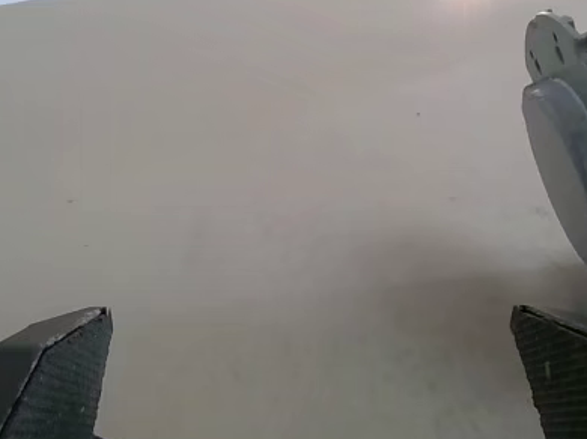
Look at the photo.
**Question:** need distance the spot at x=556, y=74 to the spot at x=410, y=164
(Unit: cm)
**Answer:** The distance is about 15.1 cm.

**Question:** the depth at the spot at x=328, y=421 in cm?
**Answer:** The spot at x=328, y=421 sits about 18.4 cm away.

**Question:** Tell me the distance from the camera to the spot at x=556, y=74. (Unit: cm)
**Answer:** Roughly 17.9 cm from the viewpoint.

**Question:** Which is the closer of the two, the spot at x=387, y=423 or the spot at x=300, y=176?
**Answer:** Looks like the spot at x=387, y=423.

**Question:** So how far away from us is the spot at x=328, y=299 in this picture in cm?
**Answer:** 23.3 cm from the camera.

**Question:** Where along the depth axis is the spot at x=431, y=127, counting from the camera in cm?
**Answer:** The camera is 36.9 cm from the spot at x=431, y=127.

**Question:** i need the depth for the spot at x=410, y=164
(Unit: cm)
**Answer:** The depth is 32.9 cm.

